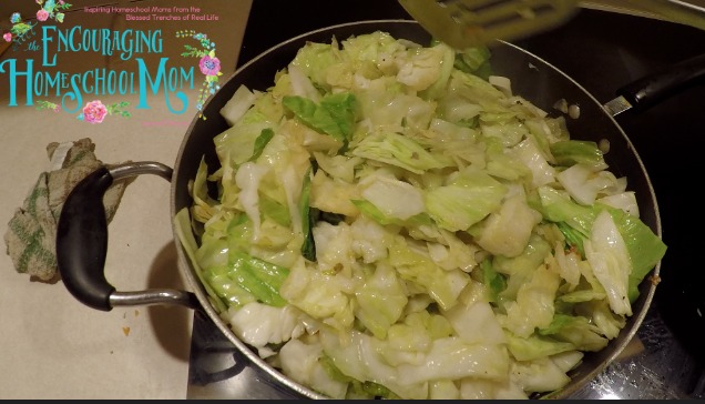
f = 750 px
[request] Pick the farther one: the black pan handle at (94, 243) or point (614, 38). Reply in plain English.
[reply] Looking at the black pan handle at (94, 243) and point (614, 38), the one further back is point (614, 38).
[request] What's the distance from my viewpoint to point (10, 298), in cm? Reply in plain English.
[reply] The range from the camera to point (10, 298) is 54 cm.
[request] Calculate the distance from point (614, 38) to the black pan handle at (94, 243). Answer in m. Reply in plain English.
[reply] The straight-line distance between point (614, 38) and the black pan handle at (94, 243) is 0.47 m.
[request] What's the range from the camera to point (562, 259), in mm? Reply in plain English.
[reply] The depth of point (562, 259) is 475 mm.
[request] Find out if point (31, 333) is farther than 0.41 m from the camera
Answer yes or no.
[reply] yes
